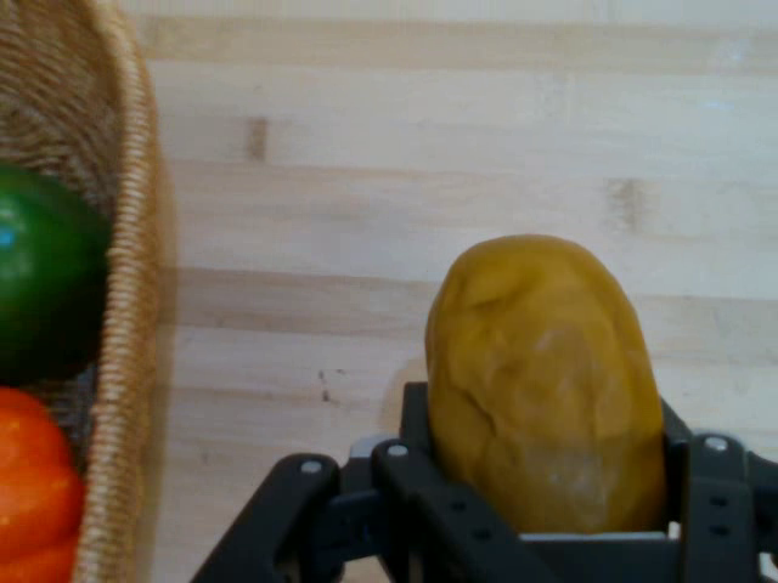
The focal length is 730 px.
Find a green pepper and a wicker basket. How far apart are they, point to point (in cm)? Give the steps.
Green pepper: pixel (55, 239), depth ~ 22.0 cm
Wicker basket: pixel (77, 102), depth ~ 30.4 cm
Difference across the image ~ 6.9 cm
Depth difference = 30.4 - 22.0 = 8.4 cm
Distance = sqrt(difference across the image**2 + depth difference**2) = sqrt(6.9**2 + 8.4**2) = 10.9 cm
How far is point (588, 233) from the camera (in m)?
0.287
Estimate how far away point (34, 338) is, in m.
0.224
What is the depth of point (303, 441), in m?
0.270
